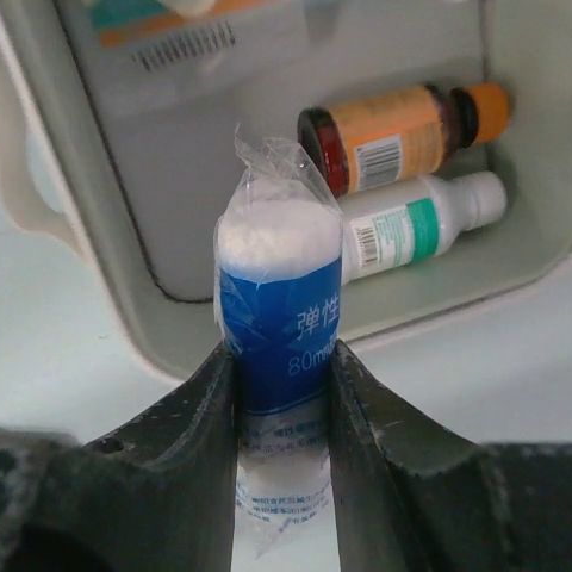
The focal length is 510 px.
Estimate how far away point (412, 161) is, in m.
0.24
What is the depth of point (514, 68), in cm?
25.7
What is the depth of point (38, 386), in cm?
29.7
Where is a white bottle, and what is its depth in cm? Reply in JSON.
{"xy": [405, 219], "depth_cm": 25.5}
